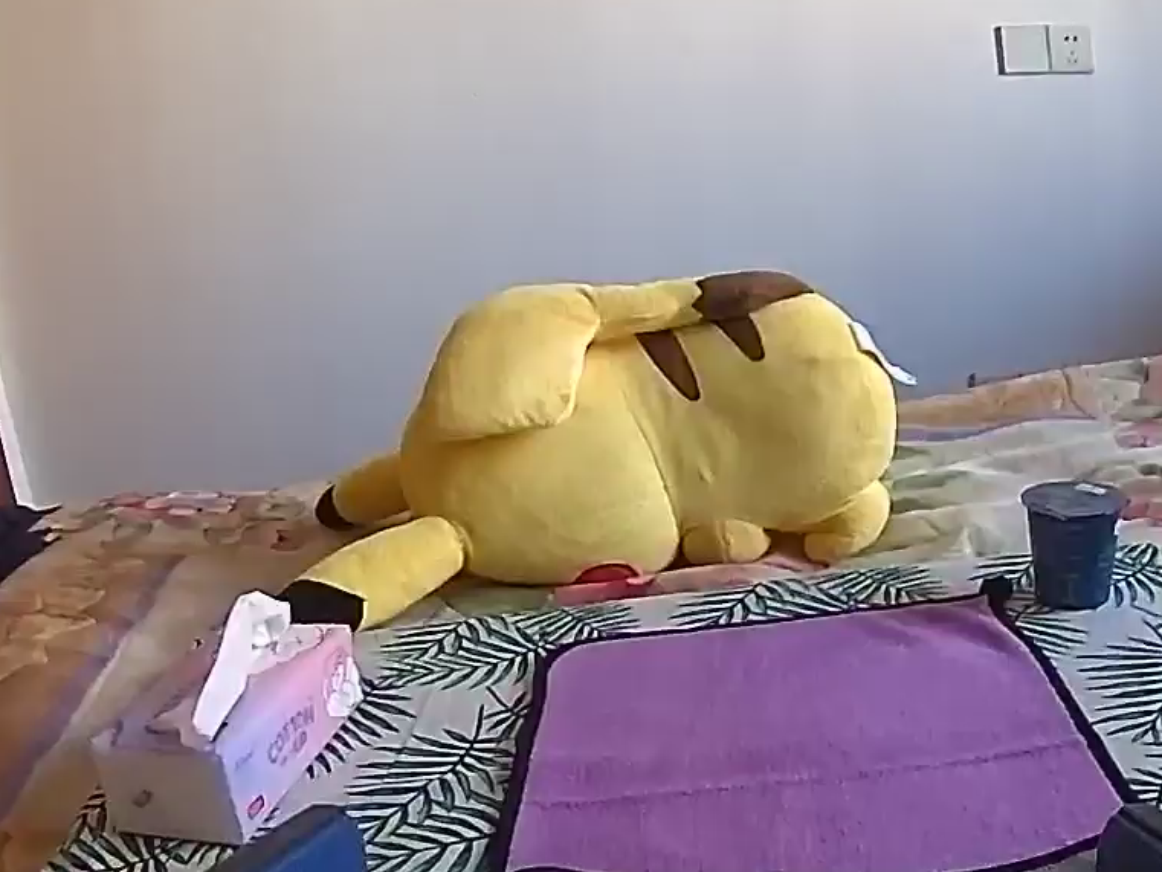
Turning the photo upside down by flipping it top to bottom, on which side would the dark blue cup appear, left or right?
right
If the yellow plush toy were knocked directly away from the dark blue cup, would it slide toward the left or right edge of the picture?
left
